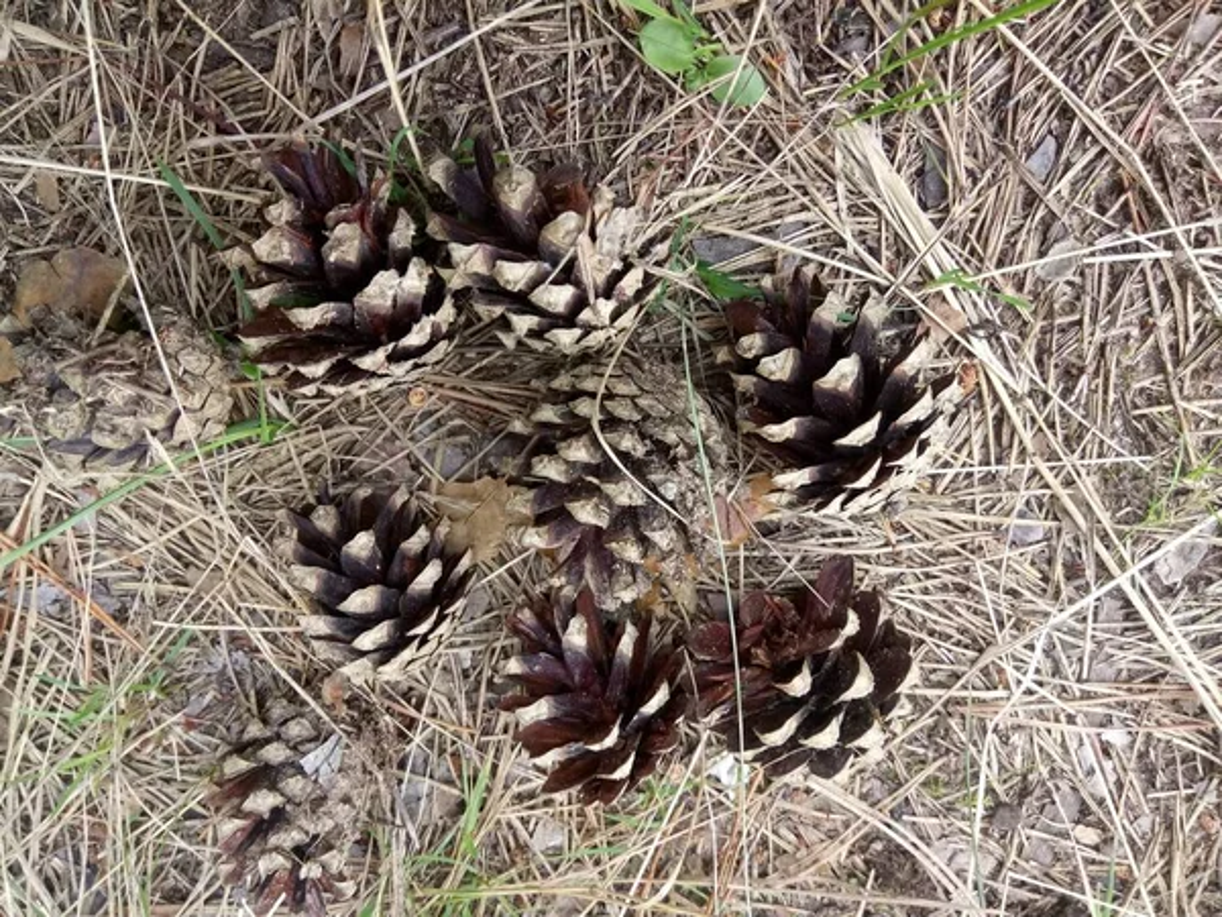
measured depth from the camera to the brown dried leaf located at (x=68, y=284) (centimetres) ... 31.8
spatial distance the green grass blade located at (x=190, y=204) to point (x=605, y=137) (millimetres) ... 100
